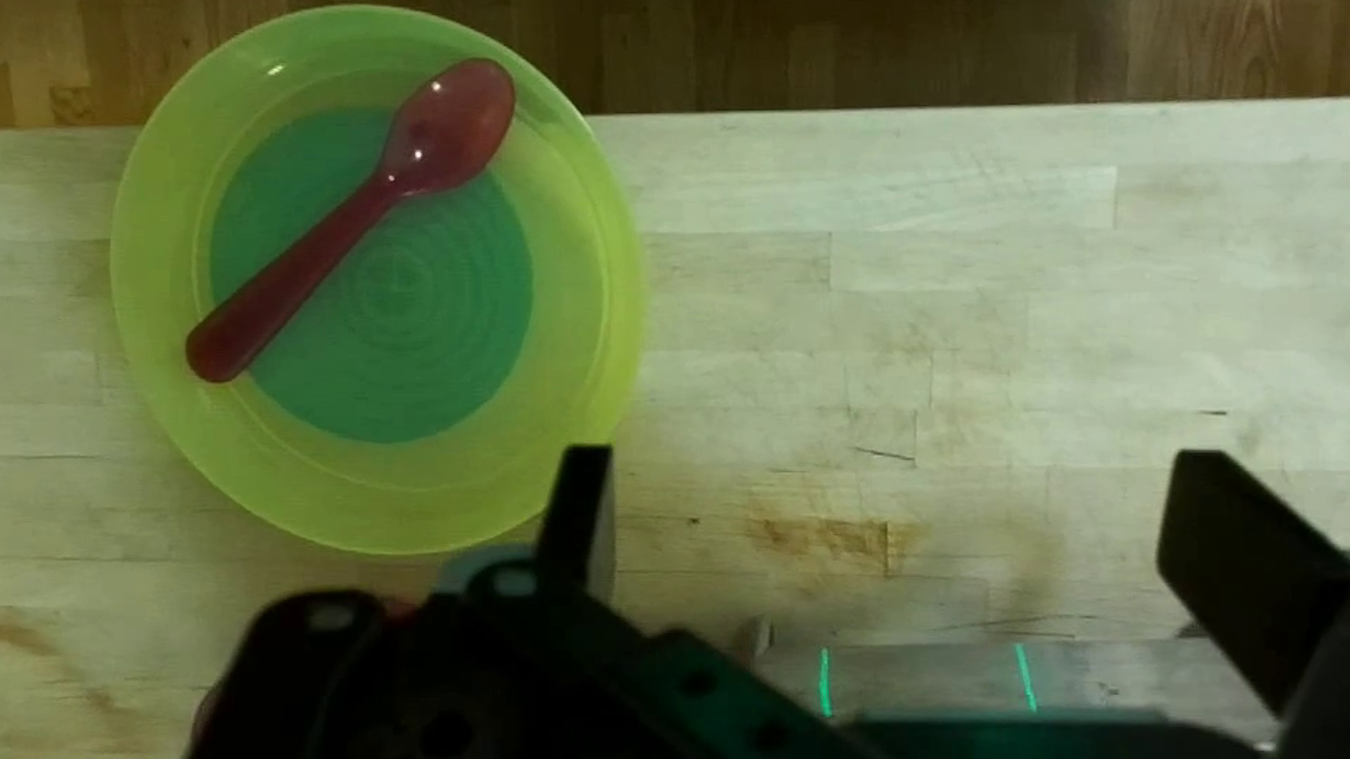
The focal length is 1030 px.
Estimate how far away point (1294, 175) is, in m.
0.359
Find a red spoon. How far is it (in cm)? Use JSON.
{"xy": [348, 228], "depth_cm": 35.7}
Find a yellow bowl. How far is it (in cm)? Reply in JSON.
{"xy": [580, 287], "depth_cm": 35.9}
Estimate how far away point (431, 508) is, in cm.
35.9
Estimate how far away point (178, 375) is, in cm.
36.4
